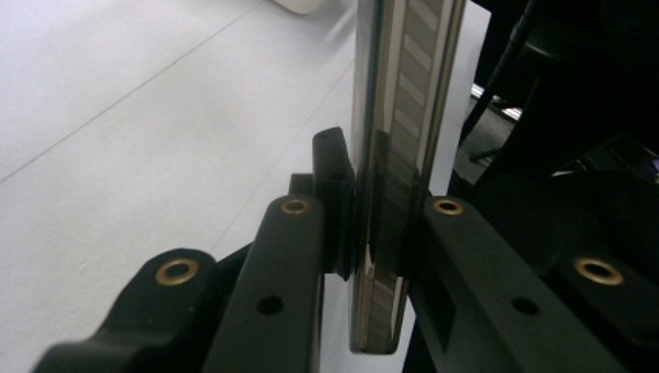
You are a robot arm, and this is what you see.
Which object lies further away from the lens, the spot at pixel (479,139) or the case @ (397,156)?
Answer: the spot at pixel (479,139)
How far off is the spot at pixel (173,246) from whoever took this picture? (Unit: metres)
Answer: 0.157 m
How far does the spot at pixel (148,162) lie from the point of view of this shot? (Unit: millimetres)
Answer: 174 mm
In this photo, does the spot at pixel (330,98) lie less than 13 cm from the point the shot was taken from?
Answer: no
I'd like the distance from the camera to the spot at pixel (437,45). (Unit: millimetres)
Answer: 62 mm
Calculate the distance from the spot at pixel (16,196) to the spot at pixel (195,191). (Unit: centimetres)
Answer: 7.3 cm
